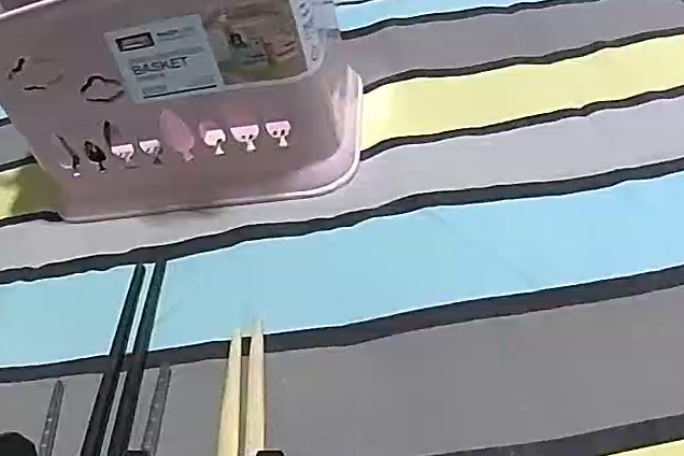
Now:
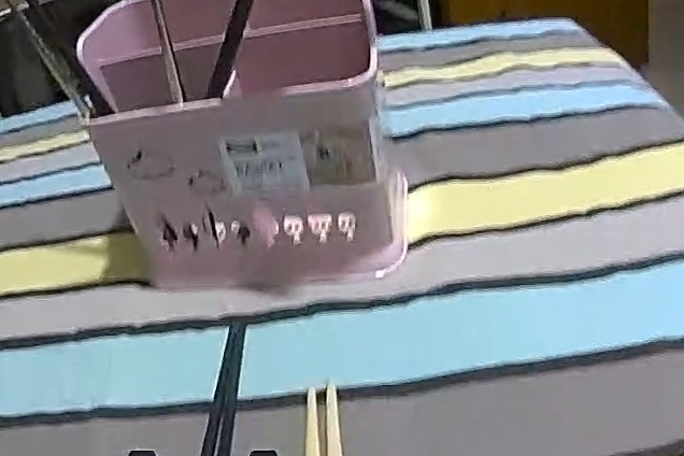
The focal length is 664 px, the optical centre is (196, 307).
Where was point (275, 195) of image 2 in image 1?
[186, 98]
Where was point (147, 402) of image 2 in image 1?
[40, 360]
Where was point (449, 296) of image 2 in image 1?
[409, 213]
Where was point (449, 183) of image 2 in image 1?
[412, 80]
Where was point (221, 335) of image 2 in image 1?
[125, 272]
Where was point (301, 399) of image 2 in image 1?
[223, 350]
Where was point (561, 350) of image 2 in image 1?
[556, 280]
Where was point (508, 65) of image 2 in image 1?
out of view
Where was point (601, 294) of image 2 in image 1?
[606, 207]
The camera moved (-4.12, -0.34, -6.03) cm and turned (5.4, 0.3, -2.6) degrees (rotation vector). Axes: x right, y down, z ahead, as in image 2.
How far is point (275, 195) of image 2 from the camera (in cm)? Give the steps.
In image 1: (186, 98)
Lens distortion: too large to triangulate
Estimated depth ≈ 31.7 cm
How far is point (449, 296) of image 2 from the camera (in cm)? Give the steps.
In image 1: (409, 213)
Lens distortion: too large to triangulate
Estimated depth ≈ 29.7 cm
